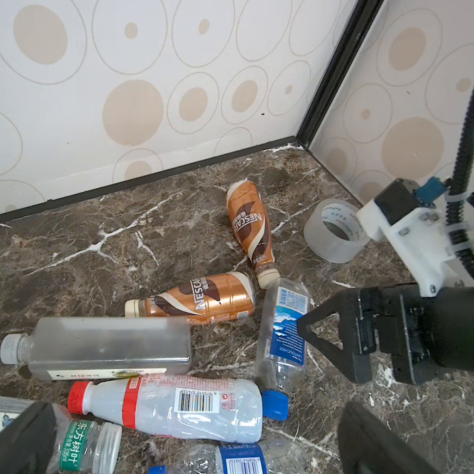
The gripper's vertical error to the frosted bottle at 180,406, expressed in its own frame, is 16.9 cm down.
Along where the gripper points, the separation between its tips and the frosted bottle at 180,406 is 13.4 cm.
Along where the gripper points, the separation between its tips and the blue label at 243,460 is 10.1 cm.
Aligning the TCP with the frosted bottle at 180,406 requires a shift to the left.
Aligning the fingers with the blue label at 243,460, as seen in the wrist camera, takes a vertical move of 19.8 cm down.
